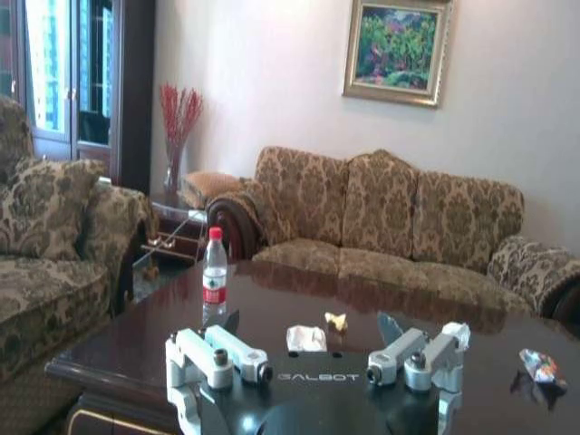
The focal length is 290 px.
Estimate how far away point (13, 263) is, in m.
1.125
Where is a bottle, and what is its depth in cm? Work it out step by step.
Pixel: (216, 257)
Edges: (203, 274), (225, 275)
Apparent span = √((225 − 203)² + (275 − 274)²) = 22 px
True span ≈ 6.0 cm
Distance from the camera = focal length × true span ÷ apparent span = 290 × 6.0 ÷ 22 = 79.1 cm
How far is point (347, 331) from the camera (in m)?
0.899
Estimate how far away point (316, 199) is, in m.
2.318
